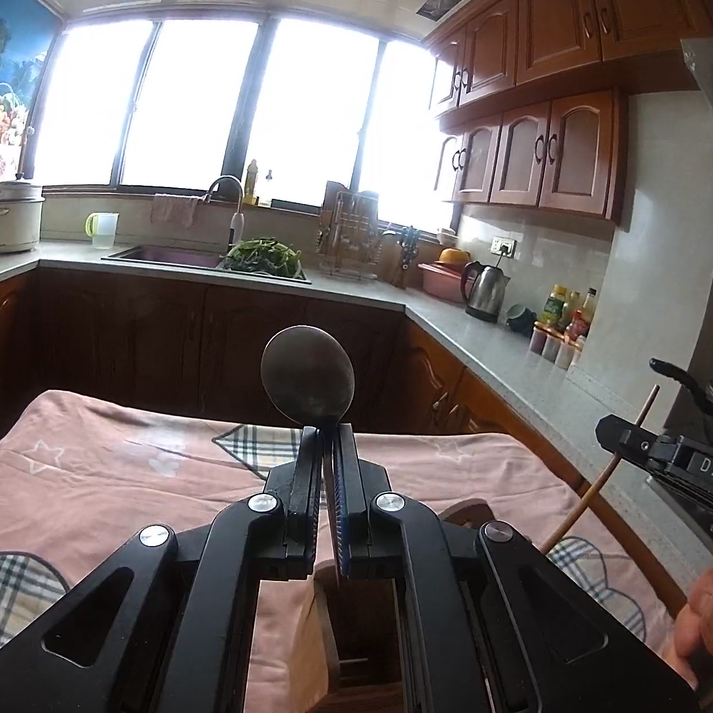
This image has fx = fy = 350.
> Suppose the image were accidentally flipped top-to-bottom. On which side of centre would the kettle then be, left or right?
Right
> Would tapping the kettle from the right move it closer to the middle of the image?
Yes
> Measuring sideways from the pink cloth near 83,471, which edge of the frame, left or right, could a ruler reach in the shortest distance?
Left
